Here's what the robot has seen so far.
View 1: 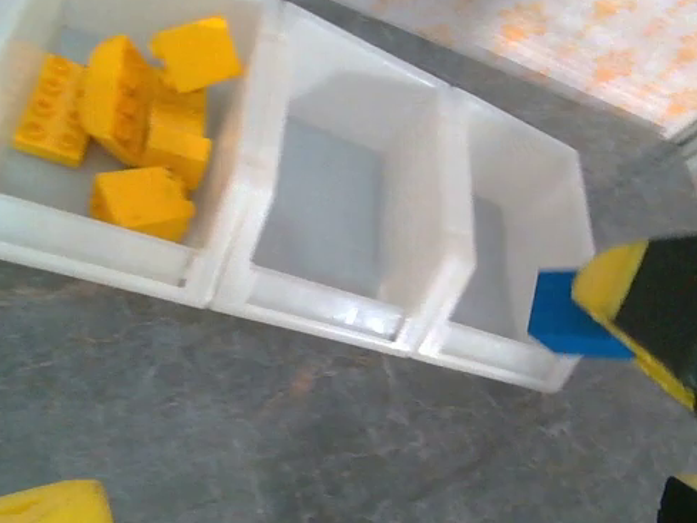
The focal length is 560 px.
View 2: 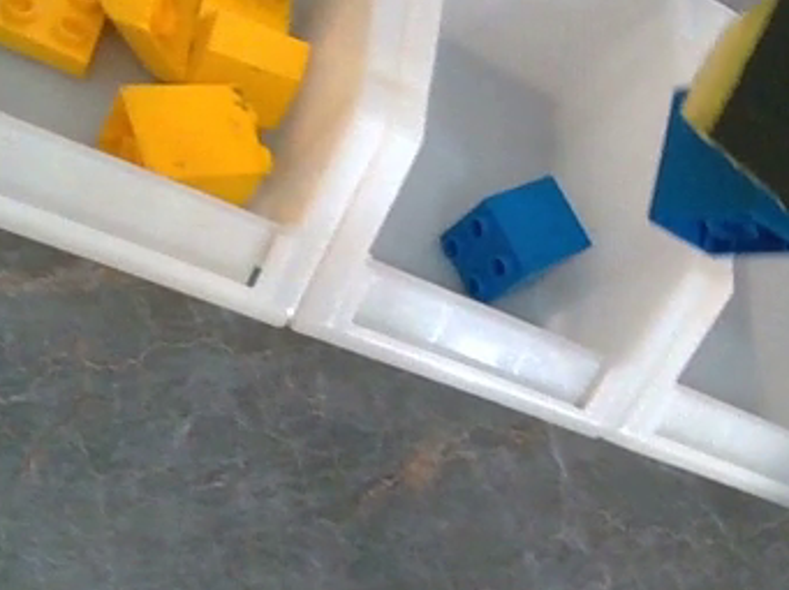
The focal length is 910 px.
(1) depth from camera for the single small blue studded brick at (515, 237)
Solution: 324 millimeters
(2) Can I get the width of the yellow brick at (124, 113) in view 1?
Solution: 37 millimeters
